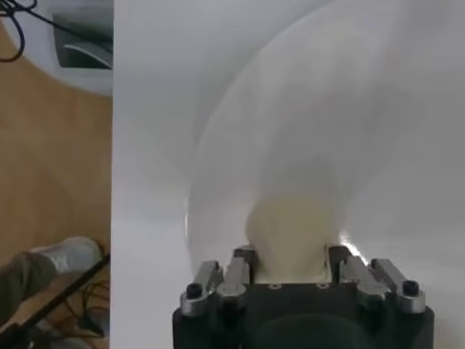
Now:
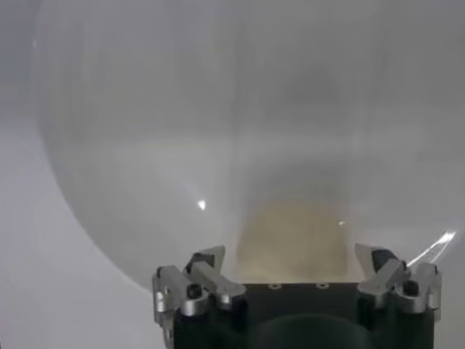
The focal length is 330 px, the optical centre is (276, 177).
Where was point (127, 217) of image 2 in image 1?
hidden
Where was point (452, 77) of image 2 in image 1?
out of view
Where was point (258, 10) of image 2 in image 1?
[405, 138]
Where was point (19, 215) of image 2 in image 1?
[148, 285]
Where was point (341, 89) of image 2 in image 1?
out of view
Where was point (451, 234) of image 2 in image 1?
out of view
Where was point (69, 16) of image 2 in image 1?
[231, 130]
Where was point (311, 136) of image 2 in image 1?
[438, 263]
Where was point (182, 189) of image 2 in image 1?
hidden
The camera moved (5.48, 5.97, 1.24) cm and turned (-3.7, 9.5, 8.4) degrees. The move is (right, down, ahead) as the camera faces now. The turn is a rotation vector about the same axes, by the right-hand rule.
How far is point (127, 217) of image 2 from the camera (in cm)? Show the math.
Match in image 1: hidden, so can't triangulate
Depth by eye: about 23.3 cm
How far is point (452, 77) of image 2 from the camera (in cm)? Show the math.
Match in image 1: out of view, so can't triangulate
Depth by eye: about 22.1 cm
